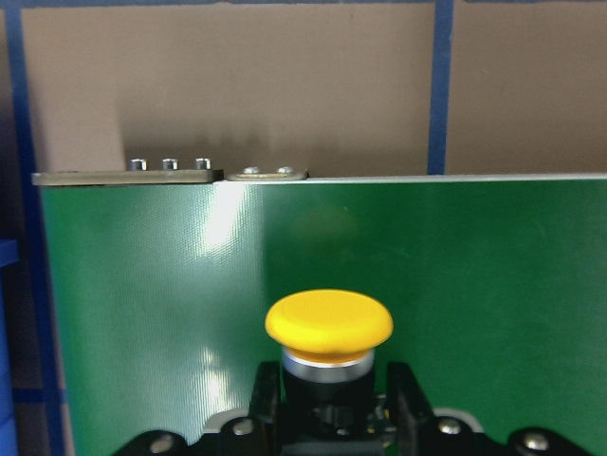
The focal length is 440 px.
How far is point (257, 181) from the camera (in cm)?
19.0
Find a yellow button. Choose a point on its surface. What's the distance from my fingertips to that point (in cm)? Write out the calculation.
Where the fingertips would meet: at (340, 387), depth ≈ 16.0 cm
Yellow button: at (327, 325), depth ≈ 13.3 cm
Ahead = object depth - fingertip depth = 13.3 - 16.0 = -2.7 cm
Right of the fingertips ≈ -0.6 cm
Down from the fingertips ≈ -2.9 cm
Total distance = √(ahead² + right² + down²) = √((-2.7)² + (-0.6)² + (-2.9)²) = 4.0 cm
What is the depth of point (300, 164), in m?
0.255
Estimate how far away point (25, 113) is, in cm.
25.5
